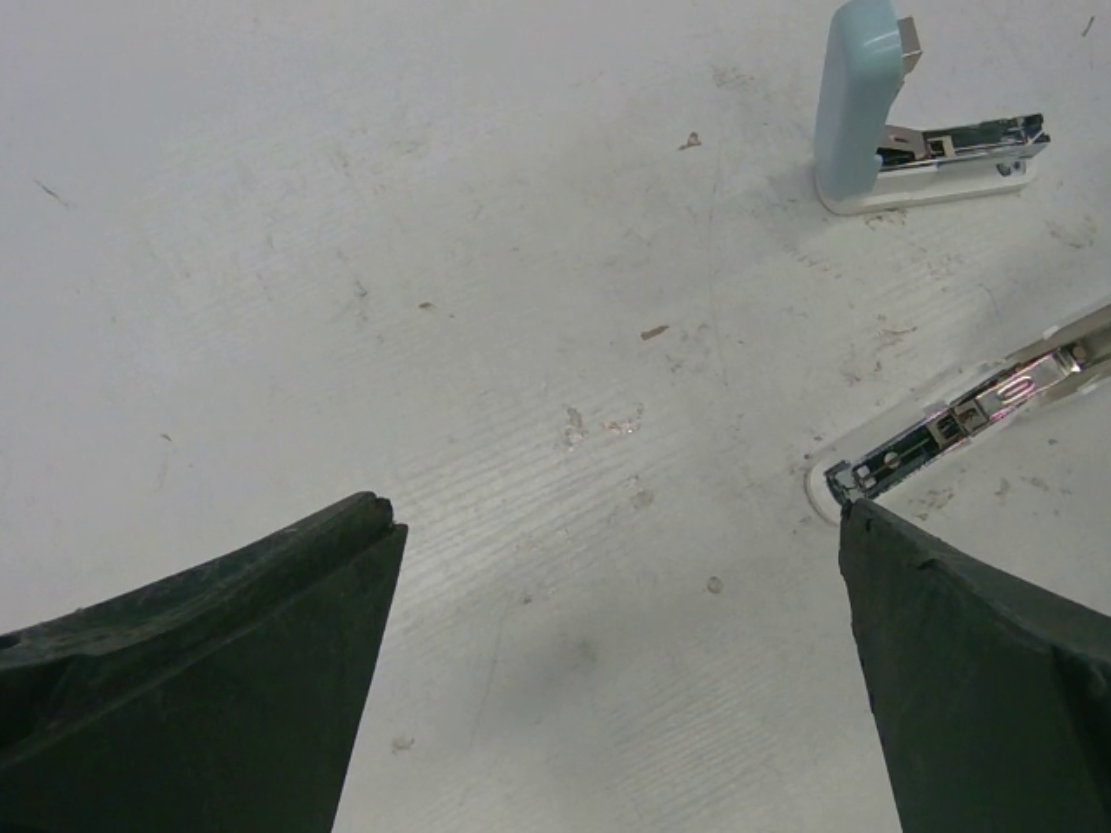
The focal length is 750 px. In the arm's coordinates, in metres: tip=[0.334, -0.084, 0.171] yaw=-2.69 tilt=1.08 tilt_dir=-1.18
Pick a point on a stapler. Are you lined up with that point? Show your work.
Stapler: at (917, 163)
Going straight down, the gripper lands at: (588, 543)
Gap right in the image: about 0.138 m
Gap up in the image: about 0.160 m
Image right, in the arm's axes = (cos(yaw), sin(yaw)) = (cos(-2.69), sin(-2.69)) = (-0.900, -0.436)
Image up, in the arm's axes = (-sin(yaw), cos(yaw)) = (0.436, -0.900)
Move = gap right * image right + gap up * image up = 0.138 * (-0.900, -0.436) + 0.160 * (0.436, -0.900) = (-0.054, -0.204) m
Target = tip + move = (0.334, -0.084) + (-0.054, -0.204) = (0.280, -0.288) m
Distance to move = sqrt((-0.054)^2 + (-0.204)^2) = 0.211 m
Lined up (within 0.02 m)? 0.211 >= 0.02, so no
